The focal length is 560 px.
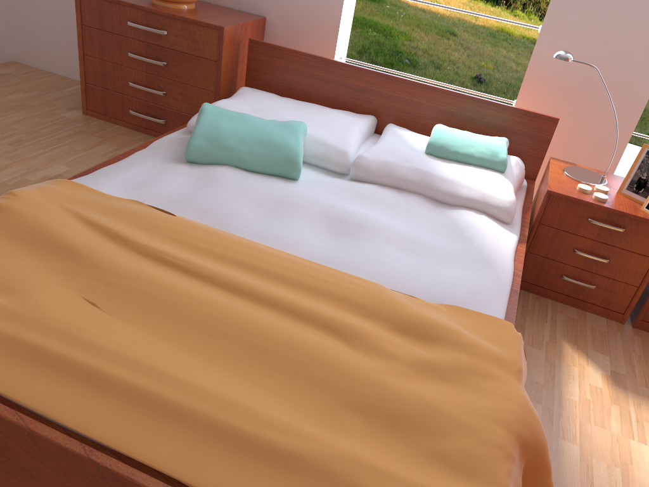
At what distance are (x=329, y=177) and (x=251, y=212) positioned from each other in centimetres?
44

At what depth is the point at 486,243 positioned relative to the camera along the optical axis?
5.85 feet

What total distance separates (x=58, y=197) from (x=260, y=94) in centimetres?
115

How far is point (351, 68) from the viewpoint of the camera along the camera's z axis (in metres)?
2.51

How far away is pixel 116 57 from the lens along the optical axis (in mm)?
2752

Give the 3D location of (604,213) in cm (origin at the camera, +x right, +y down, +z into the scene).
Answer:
(98, -10, 196)

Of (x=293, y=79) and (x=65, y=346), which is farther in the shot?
(x=293, y=79)

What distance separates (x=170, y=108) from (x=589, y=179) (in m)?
1.92

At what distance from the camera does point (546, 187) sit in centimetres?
205

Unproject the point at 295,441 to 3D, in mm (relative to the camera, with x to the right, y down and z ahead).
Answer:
(-53, 355, 1011)

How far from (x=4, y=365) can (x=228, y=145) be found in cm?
108

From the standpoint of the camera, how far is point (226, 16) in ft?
8.79

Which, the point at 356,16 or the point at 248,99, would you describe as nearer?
the point at 248,99

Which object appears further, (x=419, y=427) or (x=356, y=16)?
(x=356, y=16)

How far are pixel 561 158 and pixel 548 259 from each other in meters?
0.71

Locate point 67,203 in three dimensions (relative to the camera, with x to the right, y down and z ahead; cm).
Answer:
(-72, -11, 158)

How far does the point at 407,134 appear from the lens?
2.35m

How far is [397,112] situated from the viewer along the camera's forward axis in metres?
2.53

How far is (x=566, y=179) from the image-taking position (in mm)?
2091

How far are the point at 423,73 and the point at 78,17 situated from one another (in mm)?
2823

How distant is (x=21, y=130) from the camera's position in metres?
2.70

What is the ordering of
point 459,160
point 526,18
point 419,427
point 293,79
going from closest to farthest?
point 419,427 < point 459,160 < point 293,79 < point 526,18

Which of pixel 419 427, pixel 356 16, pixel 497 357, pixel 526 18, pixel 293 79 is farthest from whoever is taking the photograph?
pixel 356 16
